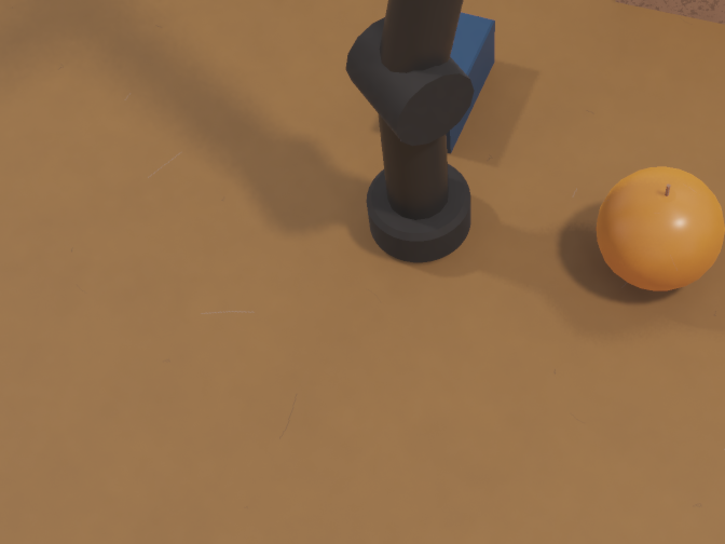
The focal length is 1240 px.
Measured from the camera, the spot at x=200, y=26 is 1039 millimeters away.
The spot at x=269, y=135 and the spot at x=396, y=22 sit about 260 millimeters from each other.
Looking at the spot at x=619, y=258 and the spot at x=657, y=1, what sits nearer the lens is the spot at x=619, y=258.
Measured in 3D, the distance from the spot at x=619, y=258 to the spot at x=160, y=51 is 431 millimeters.
